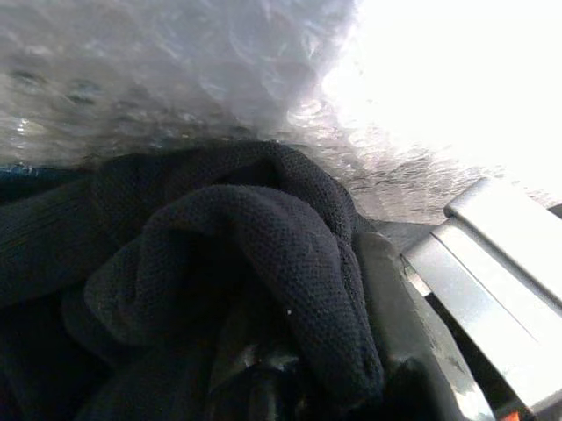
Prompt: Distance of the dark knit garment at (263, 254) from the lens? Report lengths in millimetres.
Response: 55mm.

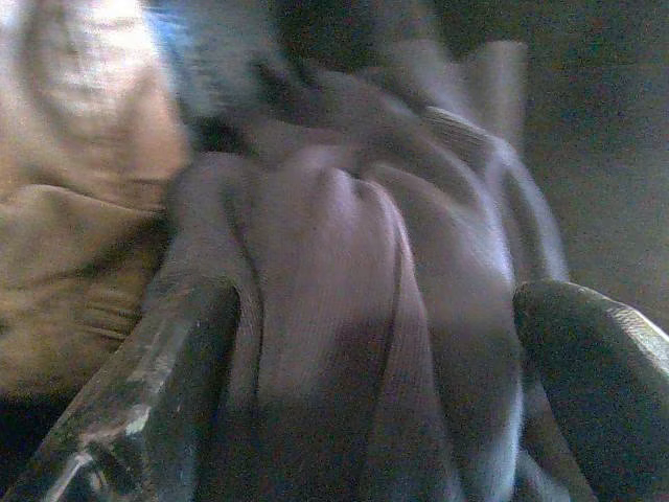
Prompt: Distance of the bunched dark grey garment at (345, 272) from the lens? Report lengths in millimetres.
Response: 96mm.

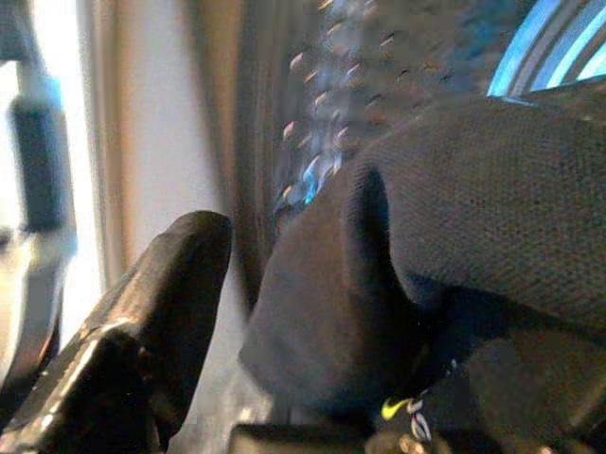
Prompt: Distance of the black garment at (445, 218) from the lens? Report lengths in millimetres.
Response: 63mm.

